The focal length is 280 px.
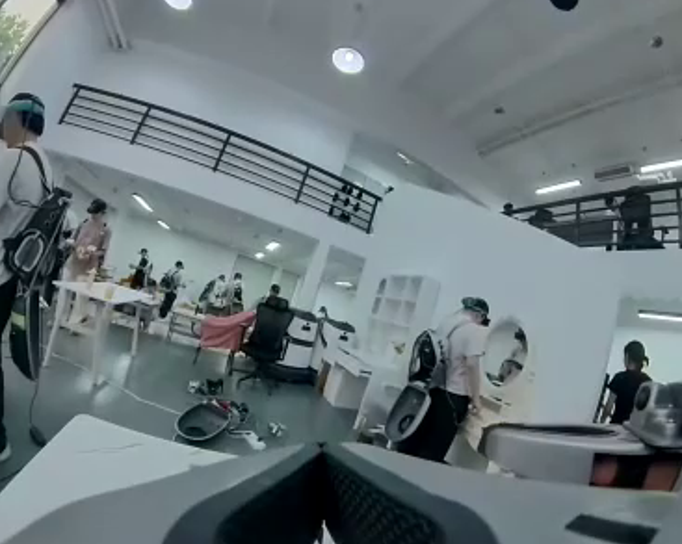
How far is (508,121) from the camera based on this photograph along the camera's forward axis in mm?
4851

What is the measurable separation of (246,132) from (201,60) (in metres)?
1.84

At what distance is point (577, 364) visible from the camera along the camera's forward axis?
1.73 meters

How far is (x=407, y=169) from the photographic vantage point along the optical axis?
6.00 metres

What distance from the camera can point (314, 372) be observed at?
3.94 meters

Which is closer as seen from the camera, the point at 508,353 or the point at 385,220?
the point at 508,353

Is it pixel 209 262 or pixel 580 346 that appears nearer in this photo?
pixel 580 346

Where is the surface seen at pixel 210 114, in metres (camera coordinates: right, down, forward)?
(-2.290, -2.887, 4.451)

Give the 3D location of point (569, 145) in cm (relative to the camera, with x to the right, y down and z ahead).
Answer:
(461.5, -263.1, 463.5)

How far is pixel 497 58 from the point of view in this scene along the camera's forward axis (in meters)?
3.80

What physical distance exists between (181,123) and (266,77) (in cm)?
187.8

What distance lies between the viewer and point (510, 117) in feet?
15.65

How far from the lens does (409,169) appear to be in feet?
19.71

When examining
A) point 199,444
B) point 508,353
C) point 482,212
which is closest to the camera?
point 199,444

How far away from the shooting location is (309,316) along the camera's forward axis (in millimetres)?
4017

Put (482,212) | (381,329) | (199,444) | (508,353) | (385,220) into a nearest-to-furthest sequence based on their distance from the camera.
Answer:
(199,444) < (508,353) < (482,212) < (381,329) < (385,220)

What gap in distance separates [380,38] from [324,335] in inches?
193.60

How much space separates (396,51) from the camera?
4.11 meters

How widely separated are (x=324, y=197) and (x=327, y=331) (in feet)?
8.22

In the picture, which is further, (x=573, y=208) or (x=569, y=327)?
(x=573, y=208)

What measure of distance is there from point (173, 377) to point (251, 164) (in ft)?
12.13

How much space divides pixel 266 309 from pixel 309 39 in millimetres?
4530

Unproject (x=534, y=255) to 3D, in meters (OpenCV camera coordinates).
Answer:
(1.777, -0.179, 2.325)
